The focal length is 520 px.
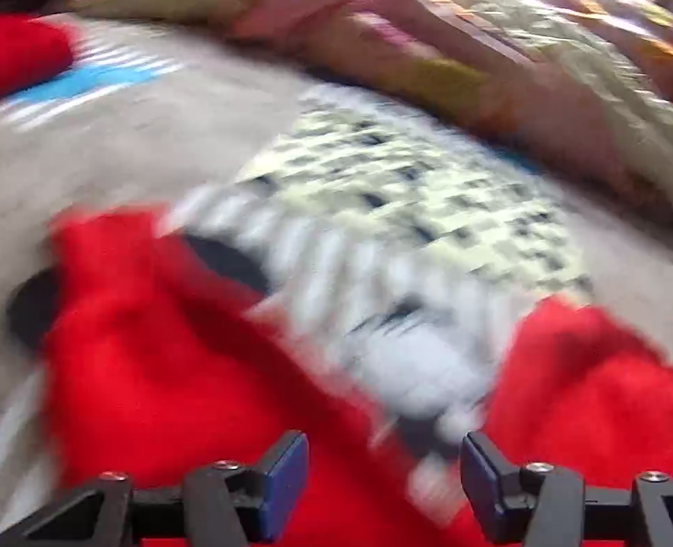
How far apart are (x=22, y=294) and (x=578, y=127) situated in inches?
27.66

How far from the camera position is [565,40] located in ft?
2.331

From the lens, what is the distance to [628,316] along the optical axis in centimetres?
40.3

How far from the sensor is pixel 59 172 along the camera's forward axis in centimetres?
31.8

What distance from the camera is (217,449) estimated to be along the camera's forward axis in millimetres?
181

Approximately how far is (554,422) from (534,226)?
283mm

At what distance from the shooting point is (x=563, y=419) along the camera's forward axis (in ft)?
0.822

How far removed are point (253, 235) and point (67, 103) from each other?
0.259m

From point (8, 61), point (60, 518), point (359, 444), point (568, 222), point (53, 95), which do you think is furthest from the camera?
point (568, 222)

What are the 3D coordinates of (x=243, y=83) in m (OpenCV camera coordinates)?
(-0.115, -0.230, 0.591)

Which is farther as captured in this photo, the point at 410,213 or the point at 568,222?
the point at 568,222

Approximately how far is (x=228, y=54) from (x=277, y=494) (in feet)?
2.328

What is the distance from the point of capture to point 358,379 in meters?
0.245

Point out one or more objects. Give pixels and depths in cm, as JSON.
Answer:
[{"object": "sweater", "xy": [190, 378], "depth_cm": 20.6}]

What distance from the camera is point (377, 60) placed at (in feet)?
2.348

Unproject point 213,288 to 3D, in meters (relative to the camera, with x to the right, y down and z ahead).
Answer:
(-0.059, 0.007, 0.246)

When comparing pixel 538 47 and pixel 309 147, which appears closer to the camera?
pixel 309 147

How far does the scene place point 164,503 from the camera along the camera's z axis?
9.0cm
